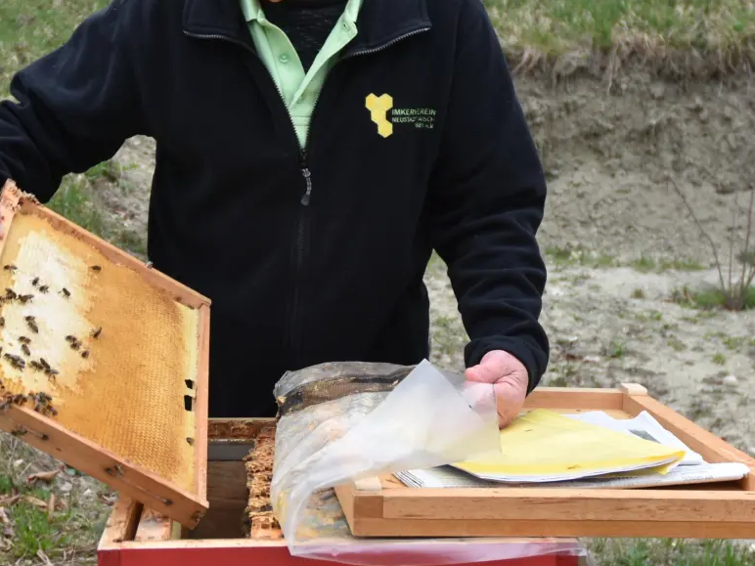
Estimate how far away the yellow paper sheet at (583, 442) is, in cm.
203.5
